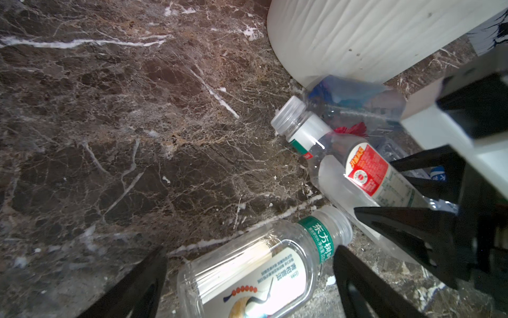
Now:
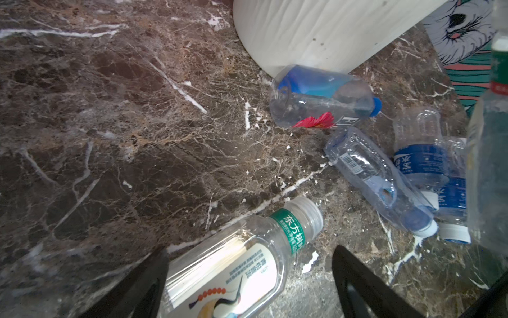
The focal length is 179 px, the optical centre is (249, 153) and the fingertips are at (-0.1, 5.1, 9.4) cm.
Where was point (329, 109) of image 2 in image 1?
[361, 120]
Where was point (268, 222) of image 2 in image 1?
[297, 228]
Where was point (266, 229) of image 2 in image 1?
[296, 235]
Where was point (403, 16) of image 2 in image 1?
[448, 27]
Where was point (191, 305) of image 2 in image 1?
[225, 298]
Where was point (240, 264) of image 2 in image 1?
[272, 266]
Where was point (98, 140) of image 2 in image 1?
[144, 137]
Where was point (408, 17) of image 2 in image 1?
[455, 28]
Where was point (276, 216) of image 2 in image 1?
[305, 223]
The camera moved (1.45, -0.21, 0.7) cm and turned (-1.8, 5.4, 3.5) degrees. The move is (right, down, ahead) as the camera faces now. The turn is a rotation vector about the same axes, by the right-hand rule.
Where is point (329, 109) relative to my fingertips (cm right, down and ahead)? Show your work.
In image 1: (361, 120)
Lens distortion: small
Without the rotation = (361, 120) rotated by (1.8, -5.4, -3.5) degrees = (337, 110)
Shift in x = 337 − 329 = 8 px, too small to triangulate
Estimated depth ≈ 21.6 cm
Right of the camera ≈ 9.7 cm
Down from the camera ≈ -4.9 cm
From the fingertips = (right, down, depth) − fingertips = (9.7, -4.9, 21.6) − (-0.1, 5.1, 9.4) = (9.8, -10.0, 12.2) cm
Would the fingertips close on that exact spot? no
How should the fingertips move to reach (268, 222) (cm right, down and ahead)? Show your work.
In image 1: (297, 228)
Lens distortion: small
Without the rotation = (297, 228) rotated by (1.8, -5.4, -3.5) degrees = (283, 218)
Shift in x = 283 − 268 = 15 px
Pixels from centre = 283 − 249 = 34 px
Depth = (focal length × move right − pixels from centre × move ahead) / shift = (179 × 1.45 − 34 × 0.7) / 15 = (259.55 − 23.8) / 15 = 235.75 / 15 = 15.7 cm
Right of the camera ≈ 1.7 cm
Down from the camera ≈ 5.7 cm
From the fingertips = (right, down, depth) − fingertips = (1.7, 5.7, 15.7) − (-0.1, 5.1, 9.4) = (1.8, 0.6, 6.3) cm
Would the fingertips close on that exact spot? no
